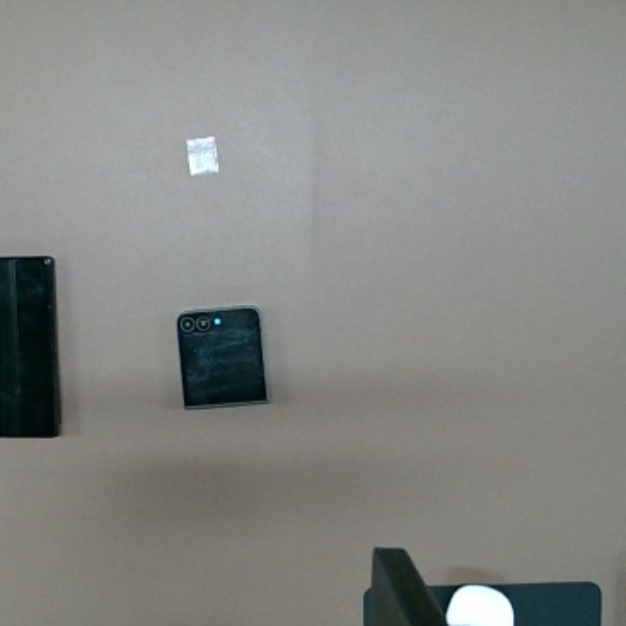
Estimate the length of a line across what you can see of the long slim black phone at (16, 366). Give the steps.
True span: about 15.4 cm
Opposite edges: (12, 258), (19, 435)
Apparent span = sqrt((19 - 12)^2 + (435 - 258)^2) = 177 px
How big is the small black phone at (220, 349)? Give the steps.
True span: about 8.2 cm
Opposite edges: (217, 309), (225, 404)
Apparent span = sqrt((225 - 217)^2 + (404 - 309)^2) = 95 px
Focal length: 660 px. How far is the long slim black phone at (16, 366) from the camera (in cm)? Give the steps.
Depth = focal length * true span / apparent span = 660 * 15.4 / 177 = 57.4 cm
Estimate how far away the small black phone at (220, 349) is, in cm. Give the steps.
Depth = focal length * true span / apparent span = 660 * 8.2 / 95 = 57.0 cm
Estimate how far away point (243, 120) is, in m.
0.55
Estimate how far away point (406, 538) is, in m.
0.58
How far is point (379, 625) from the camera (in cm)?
14.2
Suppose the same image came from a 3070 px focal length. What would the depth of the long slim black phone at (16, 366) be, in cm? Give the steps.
Depth = focal length * true span / apparent span = 3070 * 15.4 / 177 = 267.1 cm
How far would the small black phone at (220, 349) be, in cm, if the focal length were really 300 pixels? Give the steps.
Depth = focal length * true span / apparent span = 300 * 8.2 / 95 = 25.9 cm
